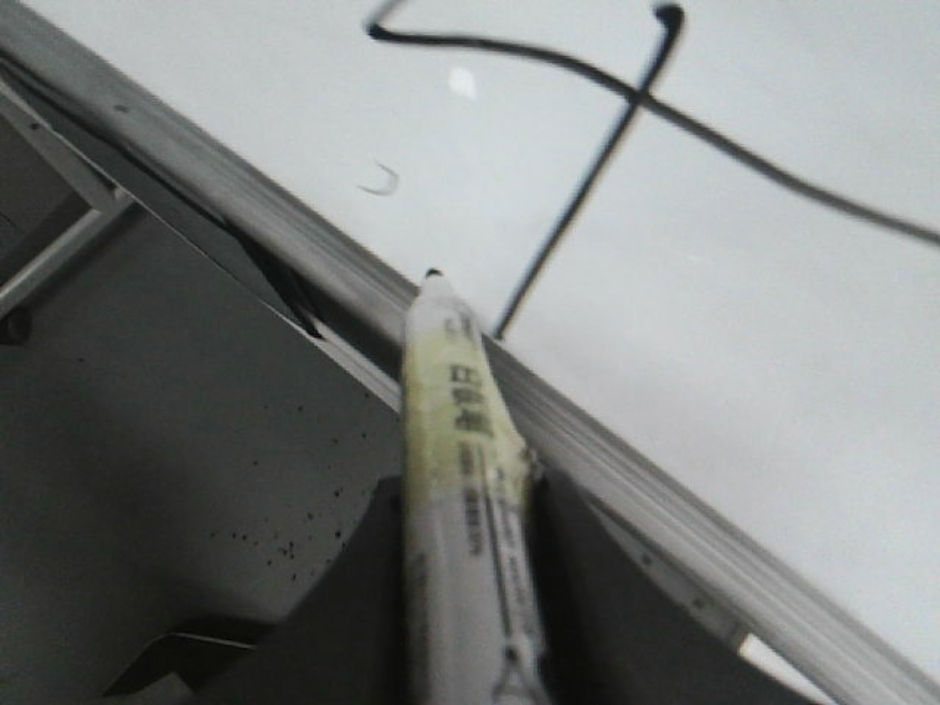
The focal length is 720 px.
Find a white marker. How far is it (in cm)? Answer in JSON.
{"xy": [475, 630], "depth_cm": 7.9}
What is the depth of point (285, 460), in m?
1.151
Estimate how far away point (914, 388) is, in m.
0.159
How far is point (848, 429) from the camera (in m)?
0.167
